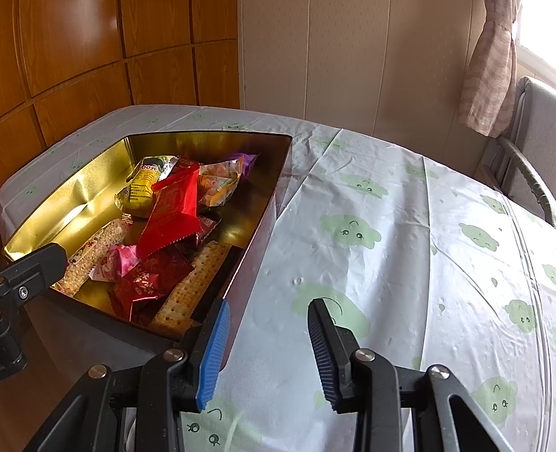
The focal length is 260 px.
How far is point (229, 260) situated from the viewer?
19.9 cm

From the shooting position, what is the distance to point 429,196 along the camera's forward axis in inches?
12.78

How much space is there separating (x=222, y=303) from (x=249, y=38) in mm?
1535

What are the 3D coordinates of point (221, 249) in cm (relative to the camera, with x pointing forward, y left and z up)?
(21.1, 4.7, -1.9)

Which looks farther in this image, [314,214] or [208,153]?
[208,153]

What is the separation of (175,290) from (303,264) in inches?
4.39

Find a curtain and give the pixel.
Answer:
(489, 43)

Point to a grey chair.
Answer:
(535, 161)

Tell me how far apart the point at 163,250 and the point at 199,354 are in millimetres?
151

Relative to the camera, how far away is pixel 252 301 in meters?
0.197

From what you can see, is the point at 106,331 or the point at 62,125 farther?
the point at 62,125

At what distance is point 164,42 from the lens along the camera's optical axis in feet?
2.617

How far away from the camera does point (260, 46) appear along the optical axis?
1.192 metres

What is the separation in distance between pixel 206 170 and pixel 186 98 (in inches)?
39.46

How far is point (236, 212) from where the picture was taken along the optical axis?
278 mm

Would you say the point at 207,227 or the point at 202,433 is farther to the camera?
the point at 207,227

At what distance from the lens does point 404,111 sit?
1.095 m

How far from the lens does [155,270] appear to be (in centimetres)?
19.2

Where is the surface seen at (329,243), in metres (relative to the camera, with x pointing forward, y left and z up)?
(0.248, -0.050, -0.017)

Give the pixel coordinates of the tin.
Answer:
(270, 212)
